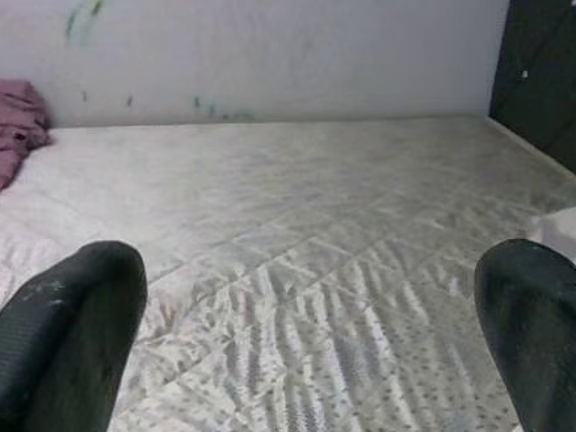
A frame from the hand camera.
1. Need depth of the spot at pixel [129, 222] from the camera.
972 millimeters
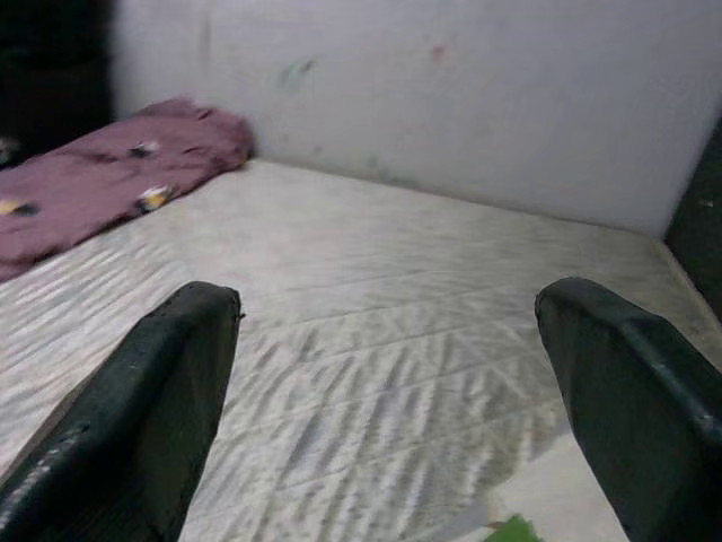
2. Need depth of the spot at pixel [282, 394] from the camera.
621 millimeters
